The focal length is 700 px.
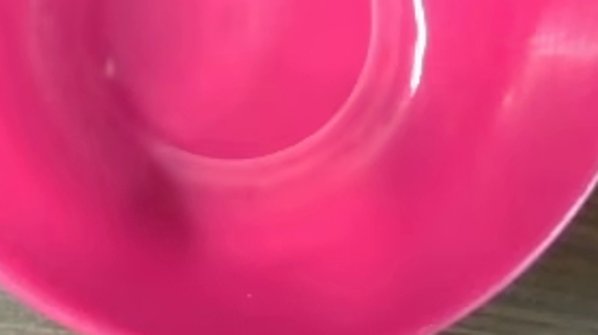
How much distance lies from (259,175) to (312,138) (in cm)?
1.1

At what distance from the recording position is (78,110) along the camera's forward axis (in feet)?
0.35

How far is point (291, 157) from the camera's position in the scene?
0.12 metres

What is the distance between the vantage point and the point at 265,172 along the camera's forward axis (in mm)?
114

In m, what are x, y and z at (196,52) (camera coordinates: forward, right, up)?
(0.115, -0.017, 0.019)

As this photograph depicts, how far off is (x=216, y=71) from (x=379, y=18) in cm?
2.8

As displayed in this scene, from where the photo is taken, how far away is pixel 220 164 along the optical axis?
0.12 metres

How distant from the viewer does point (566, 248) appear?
0.422 ft

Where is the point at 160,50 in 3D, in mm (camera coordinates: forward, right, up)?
(114, -22, 19)

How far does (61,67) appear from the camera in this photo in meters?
0.11

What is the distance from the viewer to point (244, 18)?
11.6 centimetres

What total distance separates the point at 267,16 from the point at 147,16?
19 millimetres

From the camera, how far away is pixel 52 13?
4.26 inches

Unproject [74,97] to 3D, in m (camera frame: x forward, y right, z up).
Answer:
(0.108, -0.035, 0.011)

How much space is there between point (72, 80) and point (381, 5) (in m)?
0.05

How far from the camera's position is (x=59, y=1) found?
0.358 feet
